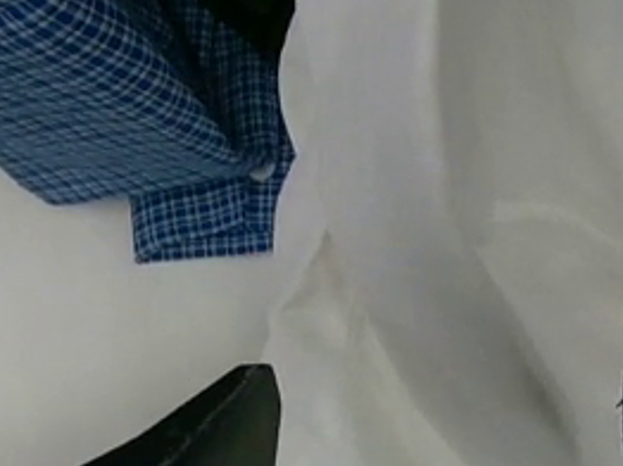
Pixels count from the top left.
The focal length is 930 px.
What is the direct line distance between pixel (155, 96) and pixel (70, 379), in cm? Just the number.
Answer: 14.6
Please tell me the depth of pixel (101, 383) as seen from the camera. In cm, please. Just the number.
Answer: 38.4
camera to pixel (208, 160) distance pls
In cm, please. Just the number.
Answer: 33.7
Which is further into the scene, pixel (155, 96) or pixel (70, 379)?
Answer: pixel (70, 379)
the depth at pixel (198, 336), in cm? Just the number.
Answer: 38.6
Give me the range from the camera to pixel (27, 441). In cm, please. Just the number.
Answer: 38.0
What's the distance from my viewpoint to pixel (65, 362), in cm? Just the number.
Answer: 38.9
